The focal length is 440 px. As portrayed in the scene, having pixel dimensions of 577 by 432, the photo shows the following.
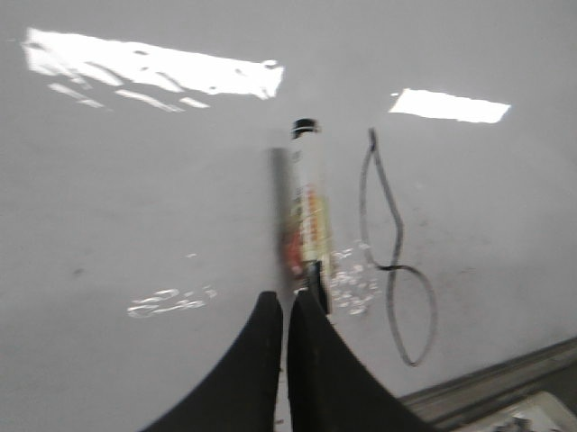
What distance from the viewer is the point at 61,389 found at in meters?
0.180

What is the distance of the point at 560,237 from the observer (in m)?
0.419

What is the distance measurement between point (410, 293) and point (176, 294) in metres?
0.160

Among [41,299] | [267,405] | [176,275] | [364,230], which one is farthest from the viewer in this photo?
[364,230]

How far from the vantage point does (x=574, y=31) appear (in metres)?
0.534

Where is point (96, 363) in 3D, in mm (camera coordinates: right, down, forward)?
(-81, 69, 188)

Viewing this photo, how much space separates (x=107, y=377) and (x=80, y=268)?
4.7 centimetres

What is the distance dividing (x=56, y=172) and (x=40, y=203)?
0.049ft

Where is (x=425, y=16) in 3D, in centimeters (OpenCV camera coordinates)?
(11.3, -14.9, 36.8)

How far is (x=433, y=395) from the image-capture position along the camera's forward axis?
0.286 meters

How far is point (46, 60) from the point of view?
0.198 metres

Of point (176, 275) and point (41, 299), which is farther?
point (176, 275)

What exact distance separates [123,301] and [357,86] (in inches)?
8.02

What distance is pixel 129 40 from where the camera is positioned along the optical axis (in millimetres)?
221

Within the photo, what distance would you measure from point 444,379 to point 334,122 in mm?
185

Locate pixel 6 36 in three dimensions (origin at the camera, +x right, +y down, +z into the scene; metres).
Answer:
(-0.120, -0.069, 0.191)

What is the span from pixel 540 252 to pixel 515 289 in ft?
0.186

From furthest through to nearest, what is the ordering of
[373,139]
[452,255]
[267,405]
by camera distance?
[452,255] → [373,139] → [267,405]

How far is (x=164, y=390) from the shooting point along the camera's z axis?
7.91 inches

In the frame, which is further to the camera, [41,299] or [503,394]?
[503,394]

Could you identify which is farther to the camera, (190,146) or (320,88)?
(320,88)

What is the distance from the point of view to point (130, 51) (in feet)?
0.722

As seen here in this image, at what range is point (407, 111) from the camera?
333 millimetres
